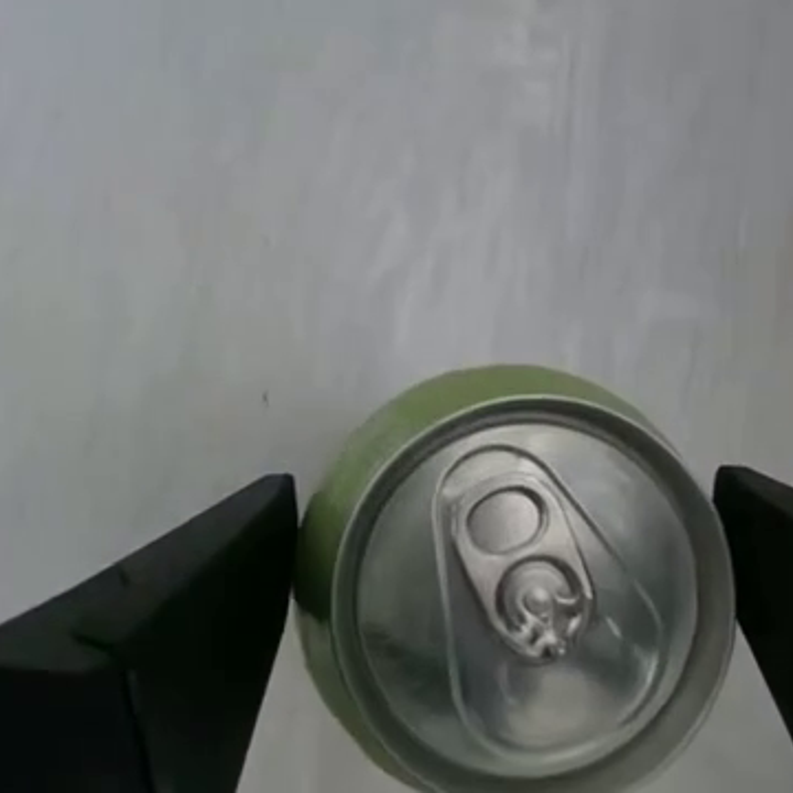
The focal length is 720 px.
Q: Where along the depth axis is the green can at <514, 582>, counting from the camera?
A: 9.1cm.
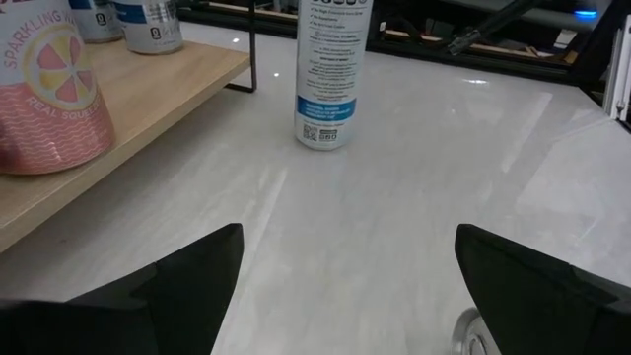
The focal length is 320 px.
Q: Where along the depth axis is the pink can at <48, 94>, counting from the camera?
A: 15.6cm.
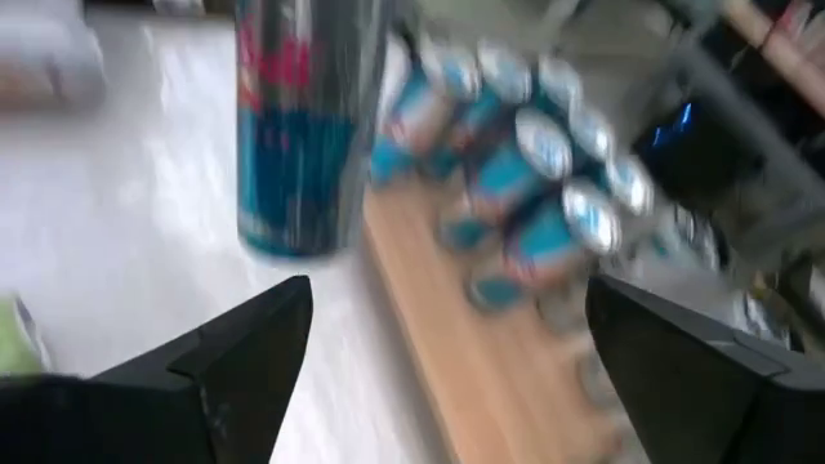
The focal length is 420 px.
Q: Where along the depth axis is the held can at <304, 129>, counting from the camera?
A: 15.5cm.
